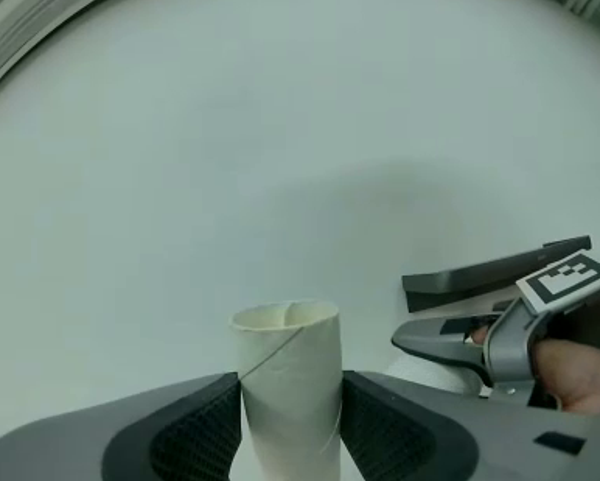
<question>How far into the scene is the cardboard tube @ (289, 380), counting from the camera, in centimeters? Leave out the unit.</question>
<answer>7.6</answer>
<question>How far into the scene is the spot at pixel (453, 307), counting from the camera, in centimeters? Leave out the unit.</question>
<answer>28.9</answer>
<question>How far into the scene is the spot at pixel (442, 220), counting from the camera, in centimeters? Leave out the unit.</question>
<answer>32.7</answer>
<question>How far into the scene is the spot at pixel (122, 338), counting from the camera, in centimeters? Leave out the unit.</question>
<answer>30.6</answer>
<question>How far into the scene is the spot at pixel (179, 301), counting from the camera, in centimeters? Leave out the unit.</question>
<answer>31.8</answer>
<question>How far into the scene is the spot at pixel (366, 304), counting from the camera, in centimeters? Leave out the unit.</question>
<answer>30.1</answer>
